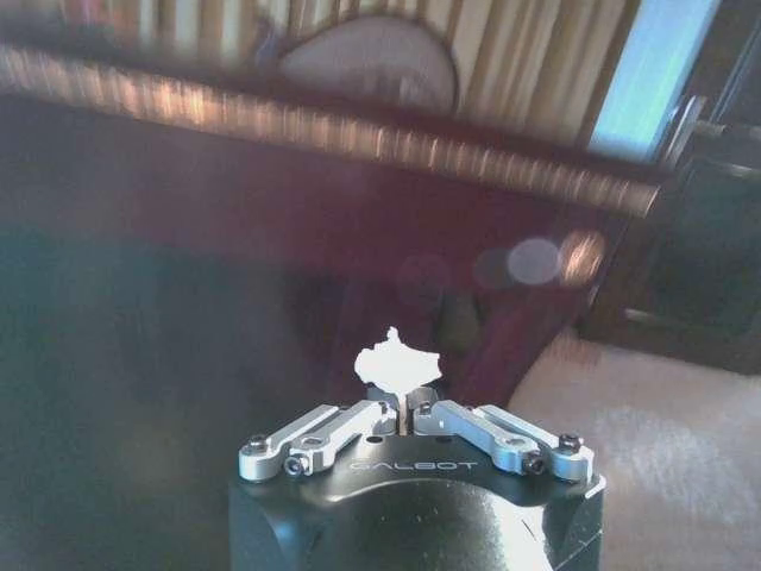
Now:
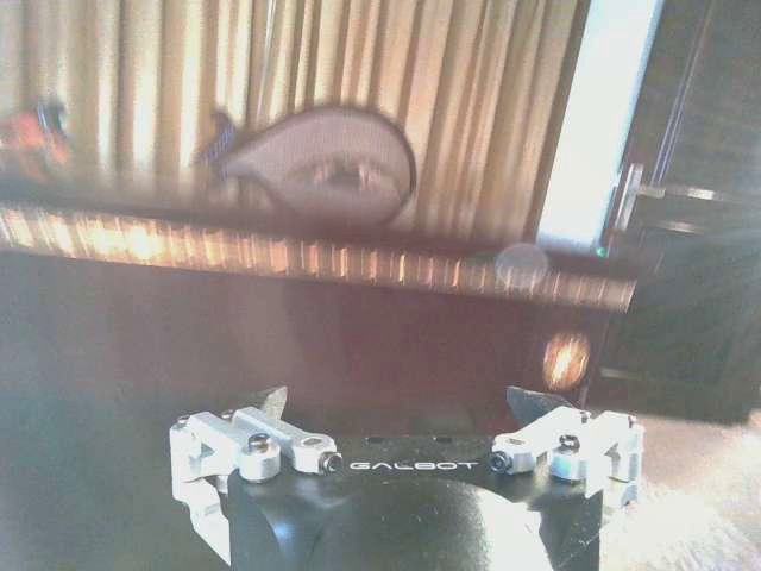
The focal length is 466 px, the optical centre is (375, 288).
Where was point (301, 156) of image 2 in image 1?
[343, 66]
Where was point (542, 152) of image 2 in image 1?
[597, 81]
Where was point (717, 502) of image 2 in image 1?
[718, 442]
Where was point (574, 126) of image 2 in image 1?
[637, 52]
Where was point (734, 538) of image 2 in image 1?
[727, 472]
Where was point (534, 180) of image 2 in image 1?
[584, 111]
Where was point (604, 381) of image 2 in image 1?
[627, 322]
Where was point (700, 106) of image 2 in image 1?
out of view
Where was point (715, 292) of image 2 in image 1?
[759, 241]
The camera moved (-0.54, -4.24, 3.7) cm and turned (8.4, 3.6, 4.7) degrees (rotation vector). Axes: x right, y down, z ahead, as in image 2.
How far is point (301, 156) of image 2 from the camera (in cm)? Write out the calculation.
Match in image 1: (343, 66)
Lens distortion: small
Without the rotation = (343, 66) rotated by (-8.4, -3.6, -4.7) degrees = (301, 148)
Shift in y = 148 − 156 = -8 px, too small to triangulate
Depth ≈ 177.1 cm
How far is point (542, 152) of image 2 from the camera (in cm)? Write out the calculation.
Match in image 1: (597, 81)
Lens distortion: small
Without the rotation = (597, 81) rotated by (-8.4, -3.6, -4.7) degrees = (538, 148)
Shift in x = 538 − 542 = -4 px, too small to triangulate
Depth ≈ 260.8 cm
